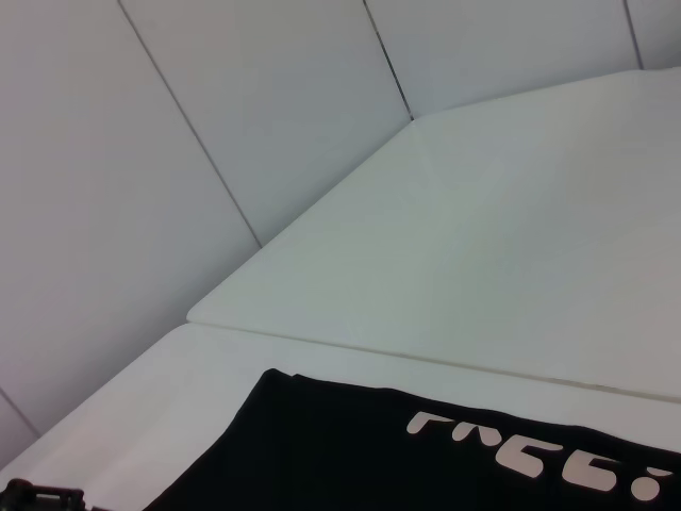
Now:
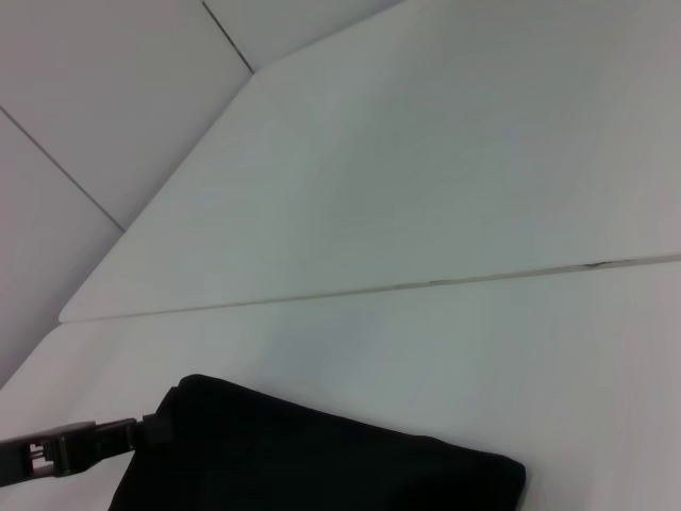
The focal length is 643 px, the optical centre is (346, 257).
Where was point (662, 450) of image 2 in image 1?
out of view
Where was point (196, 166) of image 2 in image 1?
[341, 199]
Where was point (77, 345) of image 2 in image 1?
[200, 349]
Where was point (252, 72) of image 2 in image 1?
[411, 118]
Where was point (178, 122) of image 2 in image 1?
[331, 153]
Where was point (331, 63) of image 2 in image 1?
[497, 124]
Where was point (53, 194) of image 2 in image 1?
[207, 199]
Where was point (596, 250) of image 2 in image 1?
out of view
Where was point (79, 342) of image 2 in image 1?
[203, 346]
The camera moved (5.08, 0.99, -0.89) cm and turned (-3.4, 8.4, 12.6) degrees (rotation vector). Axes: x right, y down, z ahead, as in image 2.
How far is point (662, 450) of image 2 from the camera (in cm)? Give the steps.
In image 1: out of view, so can't triangulate
Depth ≈ 28.5 cm
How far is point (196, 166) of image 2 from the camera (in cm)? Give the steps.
In image 1: (341, 199)
Lens distortion: small
Without the rotation = (341, 199) rotated by (3.4, -8.4, -12.6) degrees = (229, 173)
Disparity in x = 229 - 196 = 33 px
Pixels from centre = 229 - 346 = -117 px
Depth = (focal length * move right - pixels from centre * move ahead) / disparity = (643 * 5.08 - (-117) * (-0.89)) / 33 = (3266.44 - 104.13) / 33 = 3162.31 / 33 = 95.8 cm
